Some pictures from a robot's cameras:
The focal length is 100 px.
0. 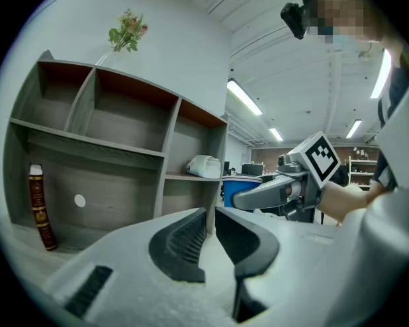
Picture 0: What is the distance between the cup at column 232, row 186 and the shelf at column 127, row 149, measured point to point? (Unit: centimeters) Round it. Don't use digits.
twenty-seven centimetres

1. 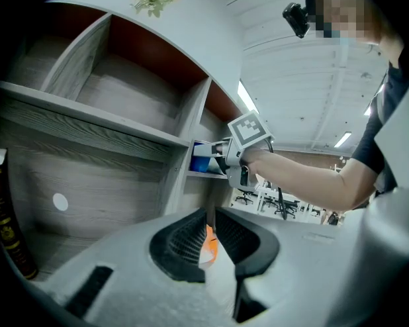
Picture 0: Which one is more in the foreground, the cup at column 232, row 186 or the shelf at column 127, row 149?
the cup

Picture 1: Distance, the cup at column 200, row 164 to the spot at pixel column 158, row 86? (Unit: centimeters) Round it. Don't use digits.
twenty-eight centimetres

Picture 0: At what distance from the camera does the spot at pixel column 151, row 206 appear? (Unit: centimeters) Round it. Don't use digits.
thirty-nine centimetres

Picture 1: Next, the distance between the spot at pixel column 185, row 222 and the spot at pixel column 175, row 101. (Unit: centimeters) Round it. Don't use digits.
thirty-six centimetres

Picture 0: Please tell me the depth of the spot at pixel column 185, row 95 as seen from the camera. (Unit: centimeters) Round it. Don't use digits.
forty-five centimetres

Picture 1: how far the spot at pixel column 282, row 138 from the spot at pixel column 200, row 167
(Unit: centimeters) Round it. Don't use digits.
four hundred eighty-two centimetres

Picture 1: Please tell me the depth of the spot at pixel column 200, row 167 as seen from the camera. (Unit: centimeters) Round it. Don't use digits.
twenty-seven centimetres

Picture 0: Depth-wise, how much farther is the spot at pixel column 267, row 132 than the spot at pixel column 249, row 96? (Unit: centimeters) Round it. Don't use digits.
one hundred ninety-six centimetres

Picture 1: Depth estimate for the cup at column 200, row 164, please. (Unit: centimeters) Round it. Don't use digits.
twenty-seven centimetres

